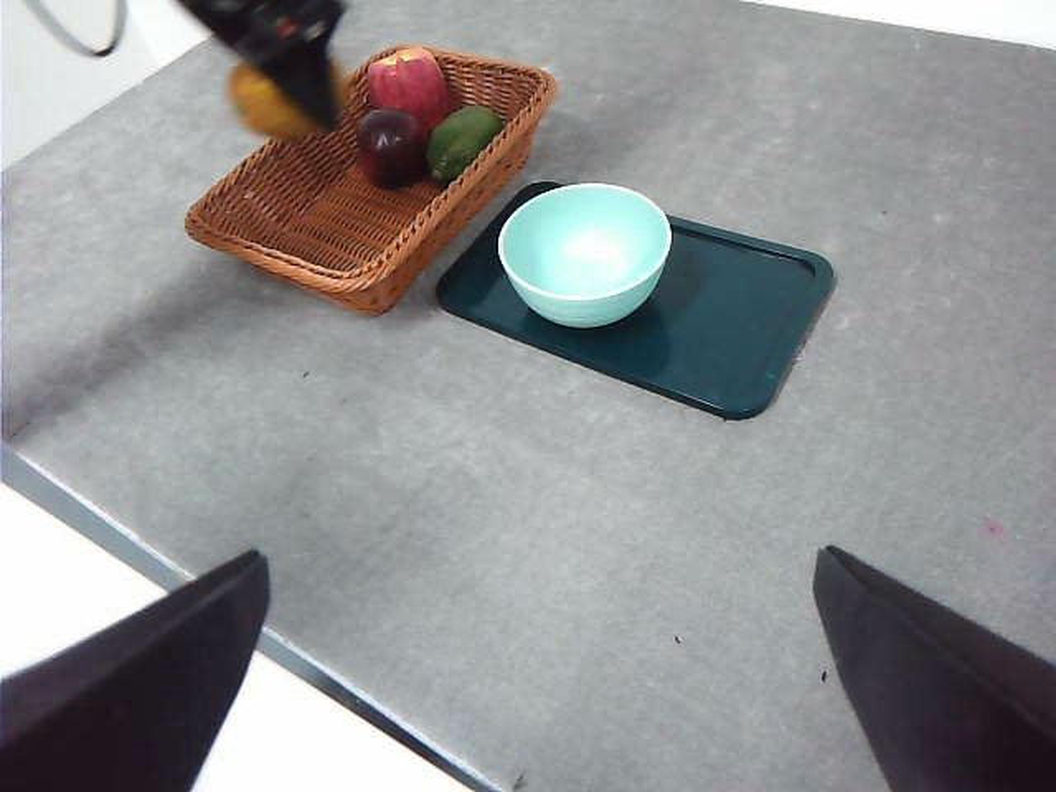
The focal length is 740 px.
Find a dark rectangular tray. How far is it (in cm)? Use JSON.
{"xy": [720, 330], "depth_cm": 52.6}
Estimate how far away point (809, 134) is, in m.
0.658
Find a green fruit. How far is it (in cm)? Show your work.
Pixel: (467, 131)
Opposite edges: (430, 168), (489, 109)
Apparent size = √((489 - 430)² + (168 - 109)²) = 83 px
Physical size ≈ 7.1 cm
Distance = focal length · physical size / apparent size = 740 · 7.1 / 83 = 63.3 cm
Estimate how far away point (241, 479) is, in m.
0.495
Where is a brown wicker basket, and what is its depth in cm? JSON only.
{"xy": [299, 213], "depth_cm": 65.0}
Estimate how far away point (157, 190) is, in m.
0.713
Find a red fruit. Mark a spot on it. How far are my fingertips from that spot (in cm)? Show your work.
Where the fingertips would meet: at (547, 572), depth ≈ 12.3 cm
Red fruit: at (405, 81), depth ≈ 64.5 cm
Forward = object depth - fingertip depth = 64.5 - 12.3 = 52.2 cm
Right of the fingertips ≈ -11.9 cm
Down from the fingertips ≈ -29.9 cm
Total distance = √(forward² + right² + down²) = √(52.2² + (-11.9)² + (-29.9)²) = 61.3 cm
